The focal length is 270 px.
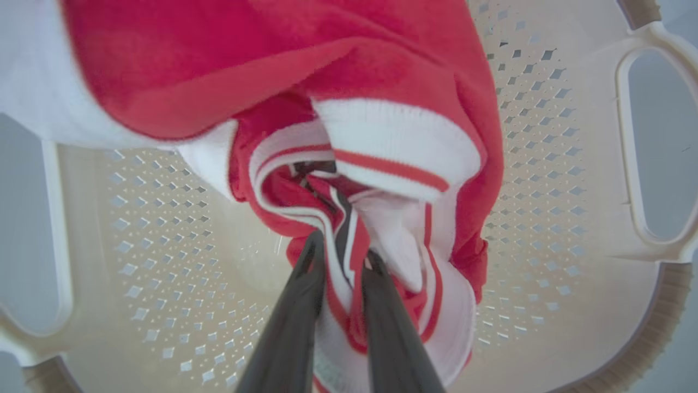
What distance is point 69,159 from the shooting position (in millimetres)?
161

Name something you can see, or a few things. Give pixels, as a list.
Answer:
- clothes [283, 71]

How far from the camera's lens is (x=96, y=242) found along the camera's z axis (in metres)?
0.173

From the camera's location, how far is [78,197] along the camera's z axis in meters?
0.165

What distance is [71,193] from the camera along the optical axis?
16.1cm

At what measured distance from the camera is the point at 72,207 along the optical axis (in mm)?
160

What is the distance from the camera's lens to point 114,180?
7.61 inches

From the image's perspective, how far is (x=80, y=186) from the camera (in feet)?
0.551
